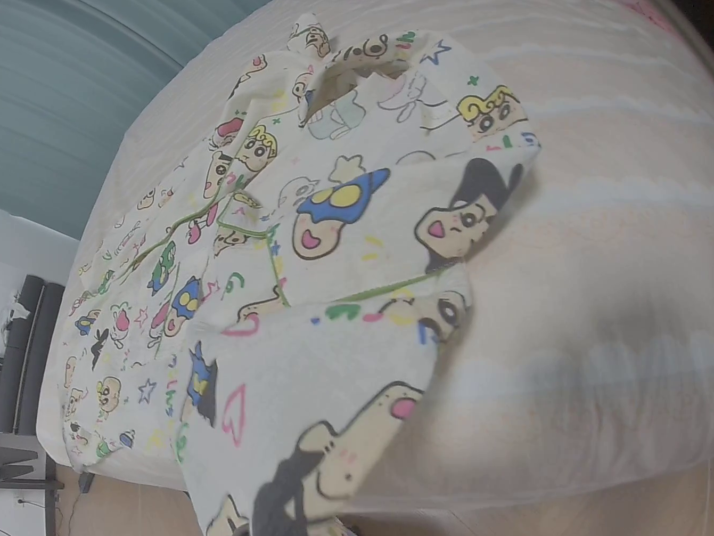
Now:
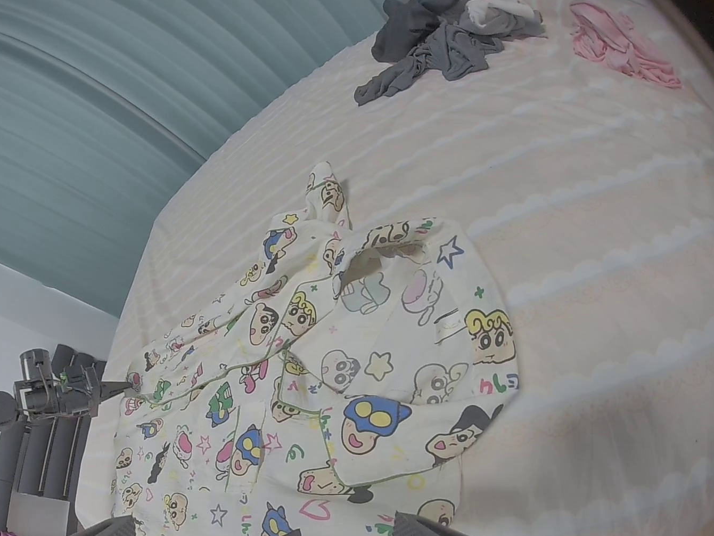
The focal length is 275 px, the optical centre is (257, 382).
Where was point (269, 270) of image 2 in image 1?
[228, 120]
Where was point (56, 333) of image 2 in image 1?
[25, 263]
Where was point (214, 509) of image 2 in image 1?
[143, 384]
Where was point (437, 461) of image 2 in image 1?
[433, 261]
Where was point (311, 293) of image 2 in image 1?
[273, 126]
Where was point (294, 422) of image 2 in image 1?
[236, 249]
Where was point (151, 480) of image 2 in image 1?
[90, 376]
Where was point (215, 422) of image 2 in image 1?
[155, 290]
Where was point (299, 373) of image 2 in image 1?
[250, 204]
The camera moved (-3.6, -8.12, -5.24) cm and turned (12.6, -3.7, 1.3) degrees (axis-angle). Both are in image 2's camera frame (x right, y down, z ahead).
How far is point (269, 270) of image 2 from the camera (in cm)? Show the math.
In image 1: (228, 120)
Lens distortion: too large to triangulate
Depth by eye ≈ 33.2 cm
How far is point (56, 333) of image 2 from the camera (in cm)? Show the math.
In image 1: (25, 263)
Lens distortion: too large to triangulate
Depth by eye ≈ 193.8 cm
